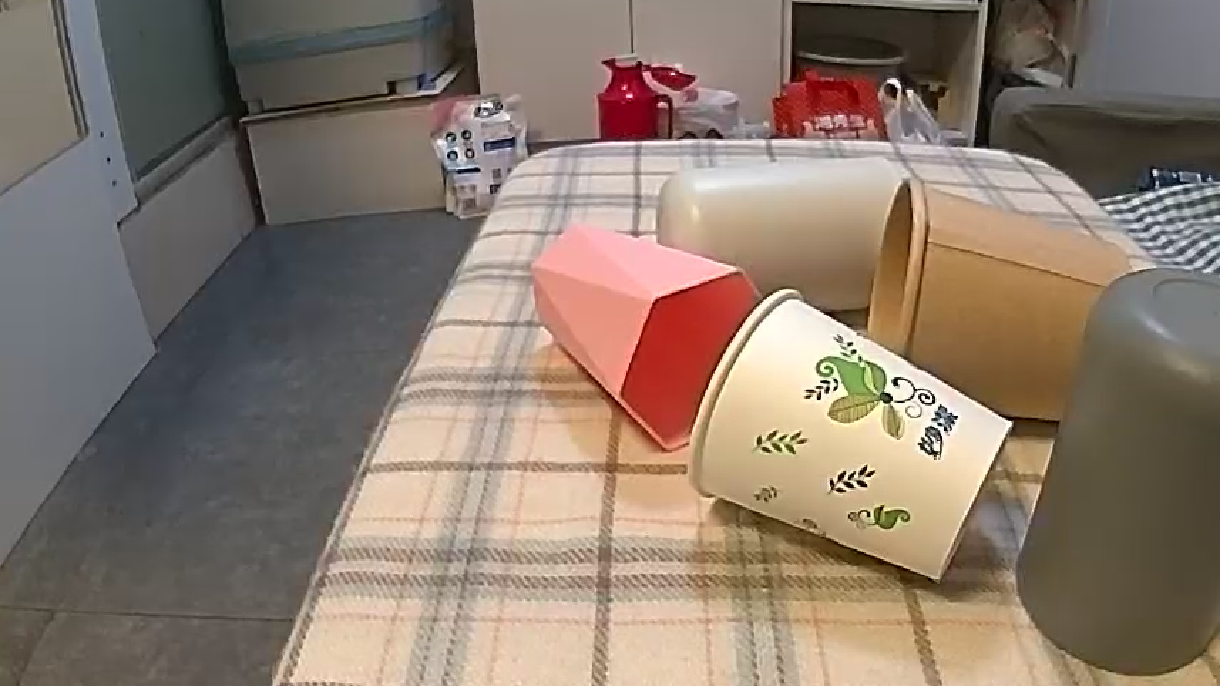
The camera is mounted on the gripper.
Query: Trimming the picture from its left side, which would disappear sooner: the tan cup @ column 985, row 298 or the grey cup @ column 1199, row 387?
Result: The tan cup
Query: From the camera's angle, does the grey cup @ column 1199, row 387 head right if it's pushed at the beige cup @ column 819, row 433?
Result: No
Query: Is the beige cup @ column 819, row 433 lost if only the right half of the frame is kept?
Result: No
